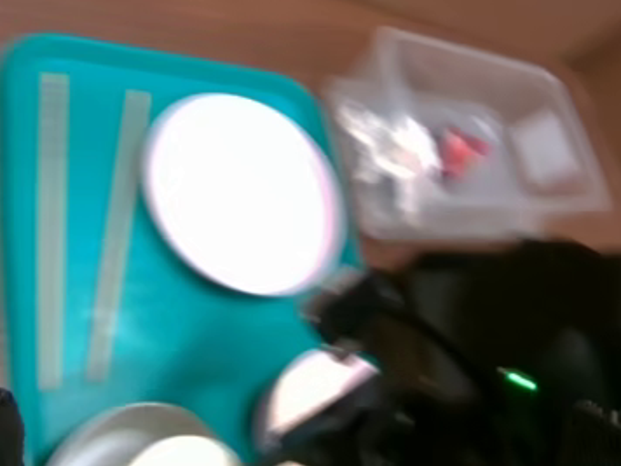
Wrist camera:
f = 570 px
> Is it the case that pixel (398,320) is closer to the camera than pixel (259,341)? Return a boolean.
true
> Please compute the straight-line distance between pixel (259,341) and pixel (2,328). Report lengths in cm. Tell me briefly.
Between pixel (259,341) and pixel (2,328), the distance is 18.9 centimeters.
> Is it the case that pixel (600,65) is closer to the camera than pixel (325,327)? Return a boolean.
false
